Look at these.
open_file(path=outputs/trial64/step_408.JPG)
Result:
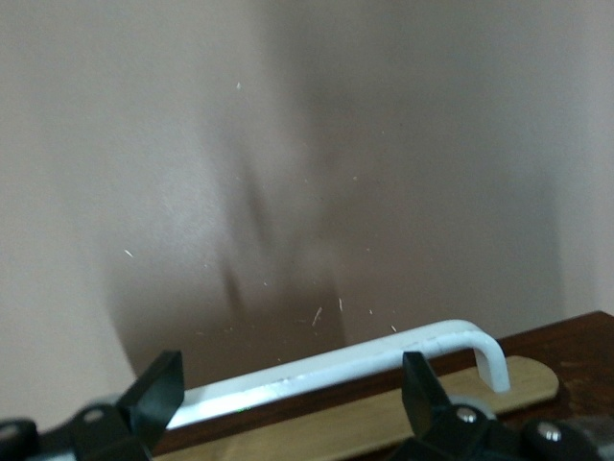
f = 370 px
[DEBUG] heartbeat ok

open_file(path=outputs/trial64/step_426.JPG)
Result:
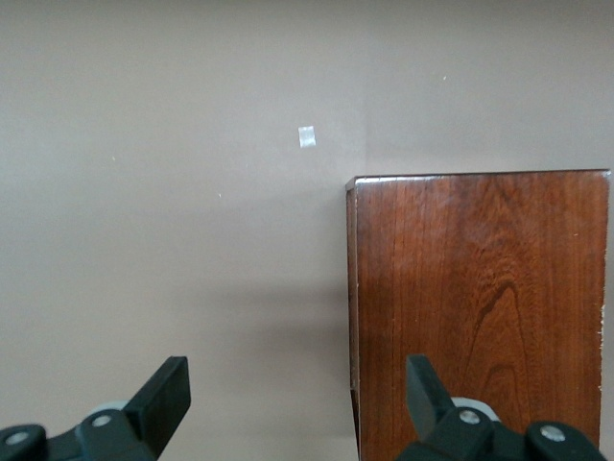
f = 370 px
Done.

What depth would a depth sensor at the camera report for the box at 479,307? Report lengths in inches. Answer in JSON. {"result_in": 15}
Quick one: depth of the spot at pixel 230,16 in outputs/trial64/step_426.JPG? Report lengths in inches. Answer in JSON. {"result_in": 22}
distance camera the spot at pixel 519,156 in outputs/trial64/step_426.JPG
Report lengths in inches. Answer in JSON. {"result_in": 23}
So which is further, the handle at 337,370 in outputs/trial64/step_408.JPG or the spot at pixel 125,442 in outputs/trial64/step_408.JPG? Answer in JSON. {"result": "handle at 337,370 in outputs/trial64/step_408.JPG"}
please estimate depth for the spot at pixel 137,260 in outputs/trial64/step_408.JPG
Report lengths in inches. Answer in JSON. {"result_in": 11}
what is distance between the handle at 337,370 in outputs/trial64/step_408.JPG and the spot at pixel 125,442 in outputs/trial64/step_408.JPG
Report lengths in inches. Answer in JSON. {"result_in": 3}
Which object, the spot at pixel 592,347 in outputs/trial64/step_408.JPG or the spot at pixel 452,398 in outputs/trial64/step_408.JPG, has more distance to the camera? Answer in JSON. {"result": "spot at pixel 592,347 in outputs/trial64/step_408.JPG"}
